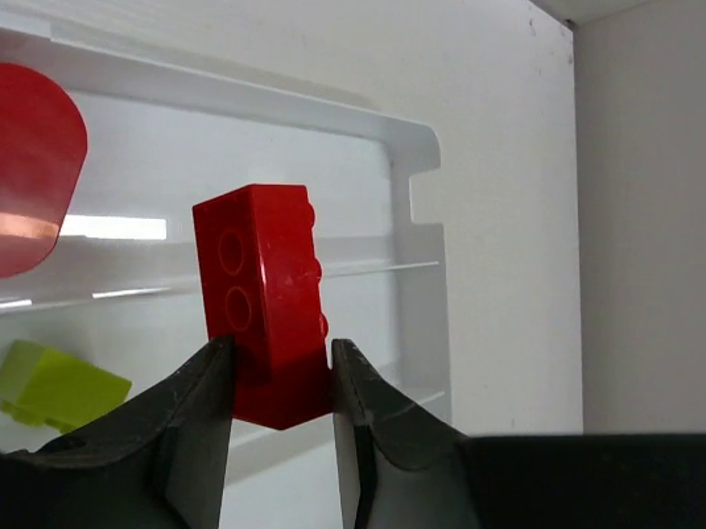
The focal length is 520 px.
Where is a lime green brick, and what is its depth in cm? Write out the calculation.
Position in the image: (42, 384)
Endpoints: (45, 422), (73, 358)
Apparent size = sqrt((73 - 45)^2 + (422 - 358)^2) = 70 px
Physical size: about 2.0 cm
Depth = focal length * physical size / apparent size = 520 * 2.0 / 70 = 14.9 cm
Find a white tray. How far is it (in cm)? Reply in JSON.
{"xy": [181, 136], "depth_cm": 22.1}
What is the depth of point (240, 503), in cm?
24.6
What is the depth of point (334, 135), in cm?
28.7
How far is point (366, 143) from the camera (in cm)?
30.6
